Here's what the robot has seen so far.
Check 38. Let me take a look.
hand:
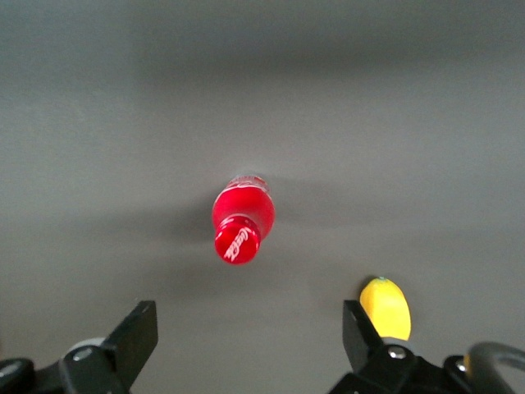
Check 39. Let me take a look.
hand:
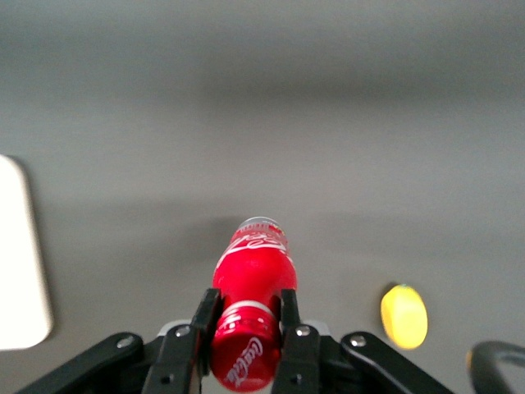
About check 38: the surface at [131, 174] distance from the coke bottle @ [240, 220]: 20.2 centimetres
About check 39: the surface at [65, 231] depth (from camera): 41.1 centimetres
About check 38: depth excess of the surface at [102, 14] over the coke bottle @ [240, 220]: 11.9 centimetres
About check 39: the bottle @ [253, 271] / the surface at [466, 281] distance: 40.9 centimetres
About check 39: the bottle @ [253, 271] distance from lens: 15.6 centimetres
